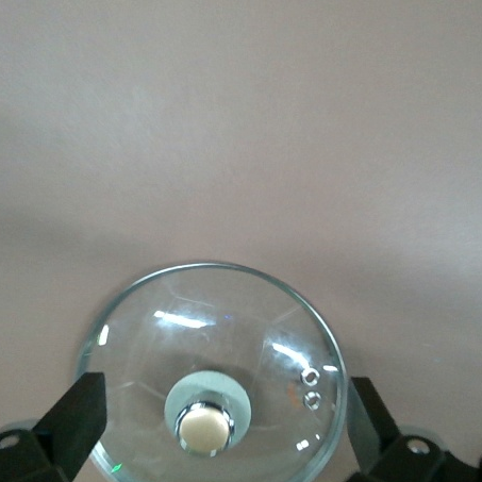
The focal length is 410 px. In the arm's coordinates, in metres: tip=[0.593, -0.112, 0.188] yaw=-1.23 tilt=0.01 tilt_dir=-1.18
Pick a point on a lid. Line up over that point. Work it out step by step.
Lid: at (225, 419)
Where the gripper would land: (238, 295)
Error right in the picture ≈ -0.011 m
Error up in the picture ≈ -0.082 m
Picture right, in the arm's axes = (cos(yaw), sin(yaw)) = (cos(-1.23), sin(-1.23)) = (0.334, -0.942)
Picture up, in the arm's axes = (-sin(yaw), cos(yaw)) = (0.942, 0.334)
Move = error right * picture right + error up * picture up = -0.011 * (0.334, -0.942) + (-0.082) * (0.942, 0.334) = (-0.081, -0.017) m
New position = tip + move = (0.593, -0.112) + (-0.081, -0.017) = (0.512, -0.129) m
Distance to move = sqrt((-0.081)^2 + (-0.017)^2) = 0.083 m
Lined up before moving (within 0.02 m)? 0.083 >= 0.02, so no
